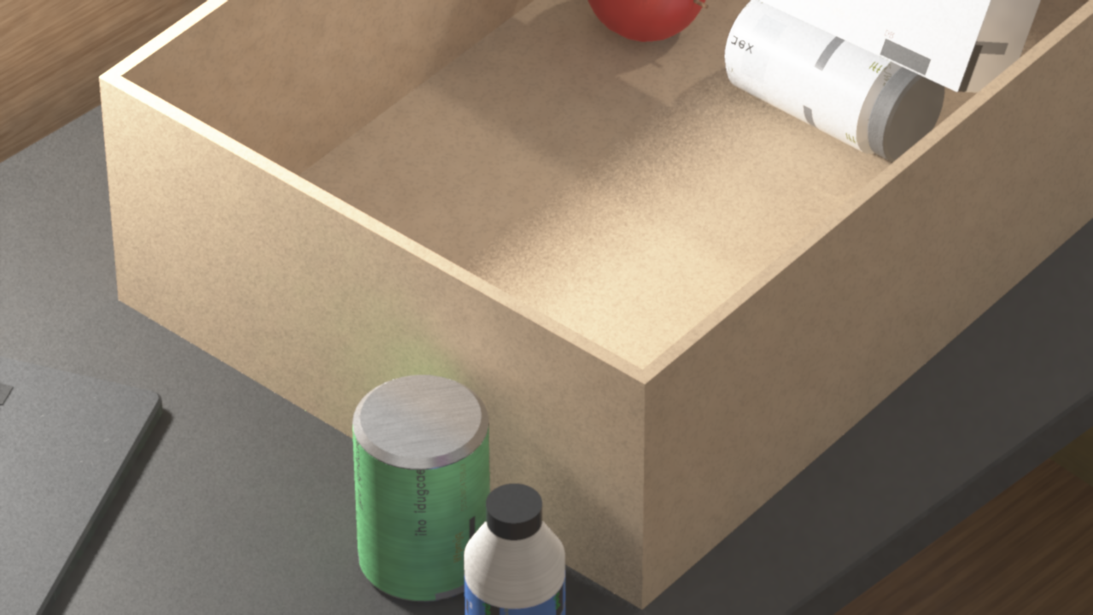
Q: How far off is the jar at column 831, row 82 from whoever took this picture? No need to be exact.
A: approx. 2.9 metres
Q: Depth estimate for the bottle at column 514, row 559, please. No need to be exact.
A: approx. 2.6 metres
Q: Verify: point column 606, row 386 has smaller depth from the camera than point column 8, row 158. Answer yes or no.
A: yes
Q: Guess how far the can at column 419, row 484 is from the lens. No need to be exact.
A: approx. 2.6 metres
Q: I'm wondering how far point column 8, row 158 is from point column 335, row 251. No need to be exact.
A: approx. 0.4 metres
